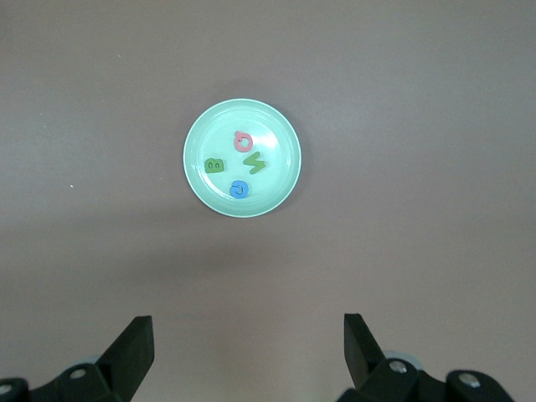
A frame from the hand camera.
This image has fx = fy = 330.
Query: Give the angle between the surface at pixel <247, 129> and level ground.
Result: 2 deg
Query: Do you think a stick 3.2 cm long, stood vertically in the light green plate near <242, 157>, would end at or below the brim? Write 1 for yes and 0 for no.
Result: 0
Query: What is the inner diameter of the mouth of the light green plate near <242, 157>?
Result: 18.8 cm
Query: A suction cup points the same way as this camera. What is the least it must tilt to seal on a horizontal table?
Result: 8 deg
